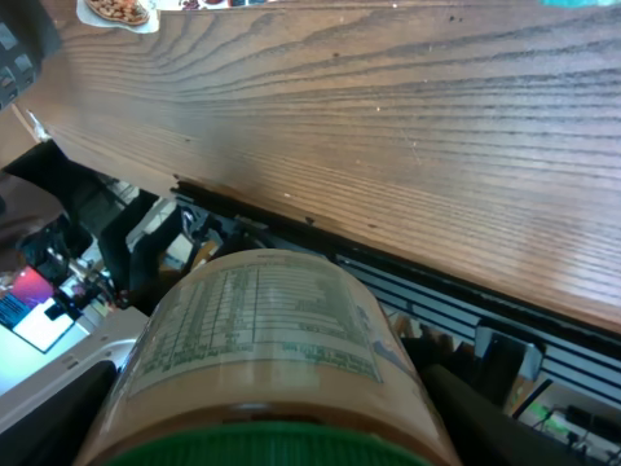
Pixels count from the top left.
Query: Would you say point (542,168) sits under 360 mm away from the camera? Reply YES or NO.
Result: YES.
Query: How far away does point (304,82) sit from the point where this was shot? Tell me briefly.
Result: That's 277 mm.
Query: Please report the distance between the lens and point (549,276). Tell me briefly.
Result: Somewhere near 275 mm.
Query: How far back from point (449,20) is point (249,27) along the optical axis? Tell me briefly.
Result: by 75 mm
